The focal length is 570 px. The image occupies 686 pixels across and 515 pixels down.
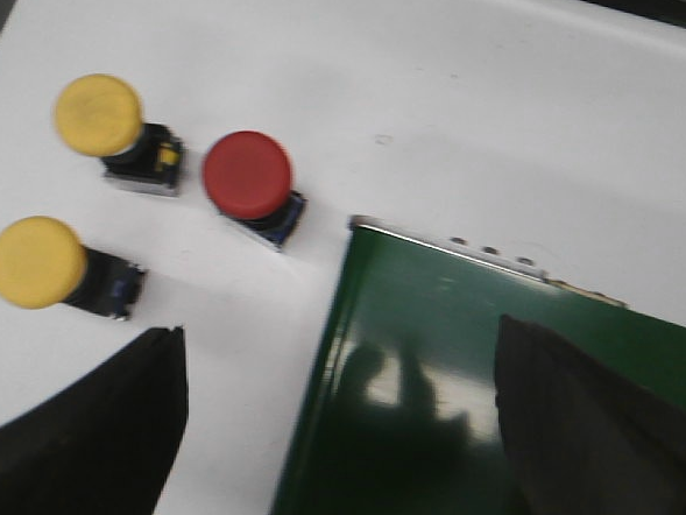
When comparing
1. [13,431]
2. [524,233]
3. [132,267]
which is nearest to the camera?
[13,431]

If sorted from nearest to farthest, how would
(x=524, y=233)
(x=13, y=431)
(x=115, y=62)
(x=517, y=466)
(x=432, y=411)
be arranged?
1. (x=13, y=431)
2. (x=517, y=466)
3. (x=432, y=411)
4. (x=524, y=233)
5. (x=115, y=62)

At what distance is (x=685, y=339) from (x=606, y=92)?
15.9cm

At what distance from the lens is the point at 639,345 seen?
0.23 meters

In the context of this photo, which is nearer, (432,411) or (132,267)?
(432,411)

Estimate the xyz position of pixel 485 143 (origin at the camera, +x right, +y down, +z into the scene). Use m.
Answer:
(0.079, -0.064, 0.318)

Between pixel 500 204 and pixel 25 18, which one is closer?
pixel 500 204

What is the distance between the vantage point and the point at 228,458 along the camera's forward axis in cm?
28.8

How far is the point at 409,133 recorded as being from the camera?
12.59 inches

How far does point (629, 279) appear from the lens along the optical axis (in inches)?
11.88

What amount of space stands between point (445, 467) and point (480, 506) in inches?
0.71

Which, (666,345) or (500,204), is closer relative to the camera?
(666,345)

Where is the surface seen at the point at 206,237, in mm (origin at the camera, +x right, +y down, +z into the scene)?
(-74, -11, 310)

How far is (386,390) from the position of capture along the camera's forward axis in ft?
0.74

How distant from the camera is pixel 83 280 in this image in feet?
0.81

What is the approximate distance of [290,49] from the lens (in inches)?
13.06

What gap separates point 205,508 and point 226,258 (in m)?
0.12

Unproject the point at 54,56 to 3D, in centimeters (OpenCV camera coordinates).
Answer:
(-17.0, -11.8, 33.3)

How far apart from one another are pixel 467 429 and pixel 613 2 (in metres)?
0.27

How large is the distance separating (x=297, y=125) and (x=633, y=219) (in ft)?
0.62

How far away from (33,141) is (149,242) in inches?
3.62

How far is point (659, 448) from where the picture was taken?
0.238ft

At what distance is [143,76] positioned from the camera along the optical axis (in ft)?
1.08
